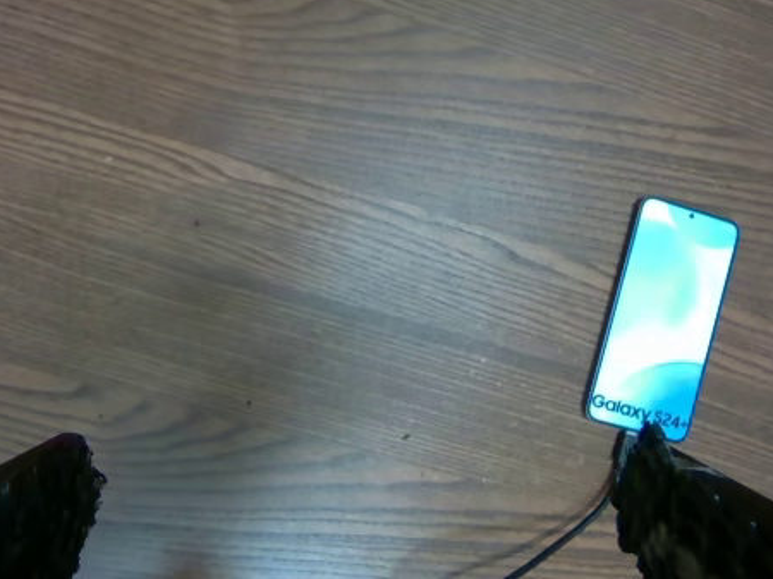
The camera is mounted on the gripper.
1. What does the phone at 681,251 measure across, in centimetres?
approx. 7.5 centimetres
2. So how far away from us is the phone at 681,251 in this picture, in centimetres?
approx. 38.0 centimetres
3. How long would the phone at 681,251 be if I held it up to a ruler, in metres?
approx. 0.156 metres
